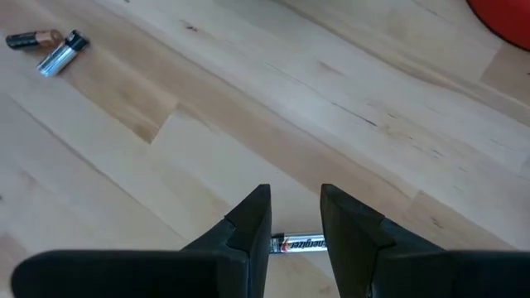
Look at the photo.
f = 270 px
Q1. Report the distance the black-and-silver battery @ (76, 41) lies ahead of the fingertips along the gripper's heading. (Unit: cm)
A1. 16.2 centimetres

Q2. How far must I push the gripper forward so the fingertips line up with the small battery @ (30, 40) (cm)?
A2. 16.7 centimetres

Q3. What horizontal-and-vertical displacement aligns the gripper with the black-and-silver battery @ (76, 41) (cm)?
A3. 18.2 centimetres left and 6.4 centimetres up

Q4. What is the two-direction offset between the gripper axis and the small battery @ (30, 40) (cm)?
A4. 22.7 centimetres left and 6.5 centimetres up

